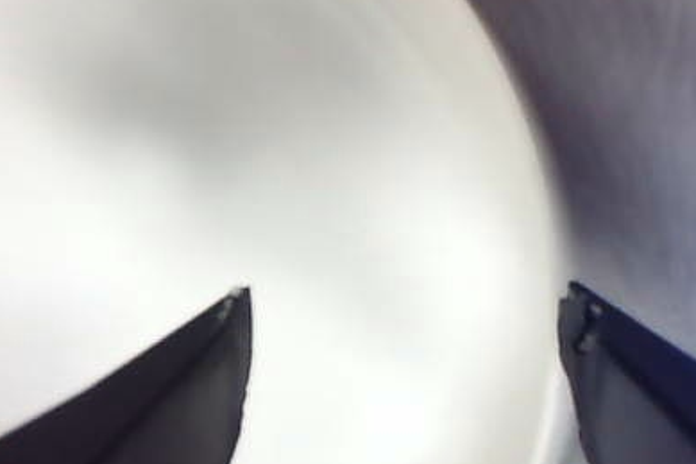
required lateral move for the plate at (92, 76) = left
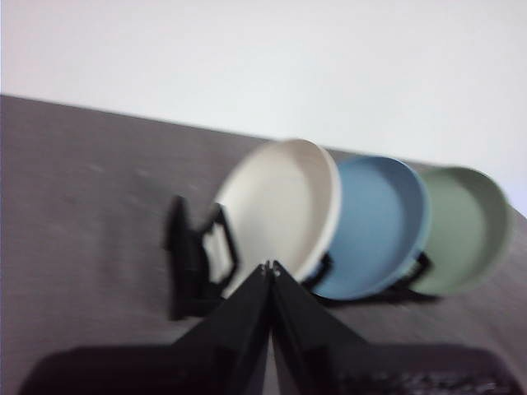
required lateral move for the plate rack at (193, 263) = left
